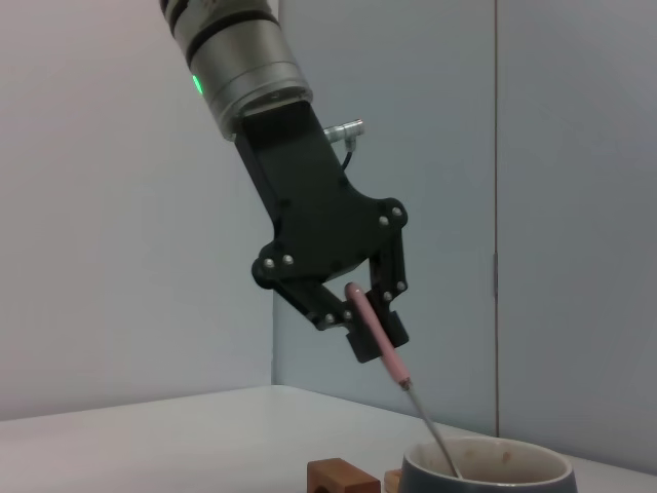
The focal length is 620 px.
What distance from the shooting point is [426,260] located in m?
0.75

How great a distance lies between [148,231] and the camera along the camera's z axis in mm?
822

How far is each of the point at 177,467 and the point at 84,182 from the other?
1.297ft

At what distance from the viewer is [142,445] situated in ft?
1.99

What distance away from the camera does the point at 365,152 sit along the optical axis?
0.83 meters

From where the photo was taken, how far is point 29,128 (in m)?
0.73

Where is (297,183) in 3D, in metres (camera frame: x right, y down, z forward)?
(-0.020, -0.034, 0.322)

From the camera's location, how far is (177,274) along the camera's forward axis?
33.36 inches

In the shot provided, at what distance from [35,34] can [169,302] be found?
364mm

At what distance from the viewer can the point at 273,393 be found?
2.852 ft

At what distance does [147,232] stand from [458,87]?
1.426ft

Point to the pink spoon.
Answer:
[382,344]

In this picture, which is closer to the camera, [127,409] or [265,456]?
[265,456]

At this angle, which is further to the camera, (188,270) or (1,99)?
(188,270)

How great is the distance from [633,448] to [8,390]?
0.66 m

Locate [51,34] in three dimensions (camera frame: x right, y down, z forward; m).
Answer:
(-0.338, -0.255, 0.748)

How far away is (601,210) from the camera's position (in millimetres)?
598

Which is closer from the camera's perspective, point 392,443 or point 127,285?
point 392,443
